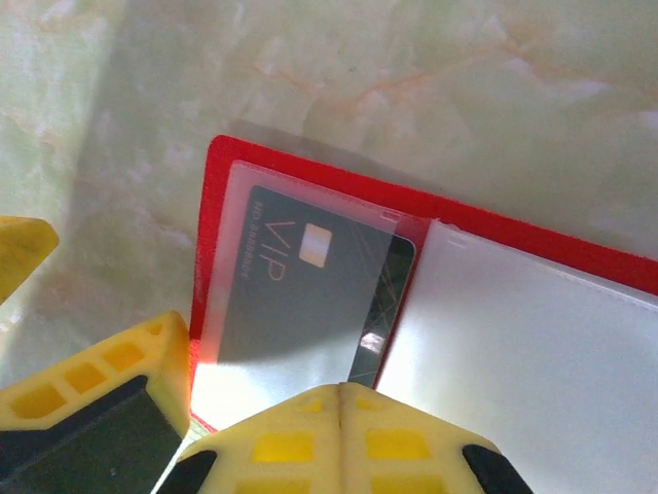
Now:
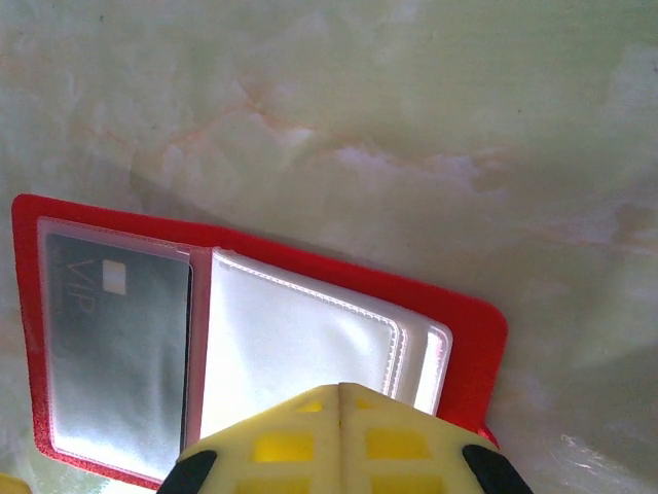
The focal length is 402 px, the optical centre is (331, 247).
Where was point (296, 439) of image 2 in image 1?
on the gripper
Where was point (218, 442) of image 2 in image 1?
on the gripper
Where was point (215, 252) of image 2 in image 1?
[432, 225]
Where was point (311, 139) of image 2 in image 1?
[602, 96]
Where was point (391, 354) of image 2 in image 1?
out of view
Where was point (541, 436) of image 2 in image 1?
out of view
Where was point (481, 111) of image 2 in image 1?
out of view
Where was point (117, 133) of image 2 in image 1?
[295, 74]
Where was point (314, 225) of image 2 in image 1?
[582, 206]
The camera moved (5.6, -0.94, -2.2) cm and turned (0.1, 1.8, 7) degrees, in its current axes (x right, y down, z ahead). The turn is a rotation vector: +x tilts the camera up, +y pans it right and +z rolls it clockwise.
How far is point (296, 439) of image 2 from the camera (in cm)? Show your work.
In image 1: it moves with the camera, so can't triangulate
Depth ≈ 7.1 cm
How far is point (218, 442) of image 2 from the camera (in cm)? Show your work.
In image 1: it moves with the camera, so can't triangulate
Depth ≈ 6.7 cm
